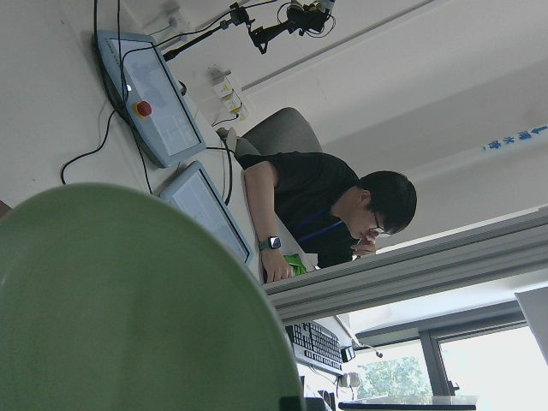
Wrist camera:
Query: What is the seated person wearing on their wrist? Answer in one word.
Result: Watch
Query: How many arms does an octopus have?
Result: An octopus has eight arms.
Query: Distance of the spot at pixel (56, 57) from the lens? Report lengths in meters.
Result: The range from the camera to the spot at pixel (56, 57) is 0.700 m.
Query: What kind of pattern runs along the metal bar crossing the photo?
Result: Long parallel grooves
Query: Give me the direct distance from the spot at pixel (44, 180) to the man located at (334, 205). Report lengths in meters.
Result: In the real scene, the spot at pixel (44, 180) and the man located at (334, 205) are separated by 1.022 m, point to point.
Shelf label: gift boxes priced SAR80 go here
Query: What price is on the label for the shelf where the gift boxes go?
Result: The label gives a price of SAR80.
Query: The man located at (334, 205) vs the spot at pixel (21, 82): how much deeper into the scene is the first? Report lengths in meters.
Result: The distance from the camera to the man located at (334, 205) exceeds that to the spot at pixel (21, 82) by 0.833 m.
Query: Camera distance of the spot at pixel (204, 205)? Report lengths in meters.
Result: The depth of the spot at pixel (204, 205) is 0.947 m.
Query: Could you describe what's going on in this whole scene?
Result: The view is tilted sideways in a bright room, with a man in a black shirt and glasses sitting at a white table. Blue-framed panels and black cables lie on the table, and a big, smooth, green rounded object fills the near corner. A grooved metal bar crosses the view, with a keyboard and windows beyond it.
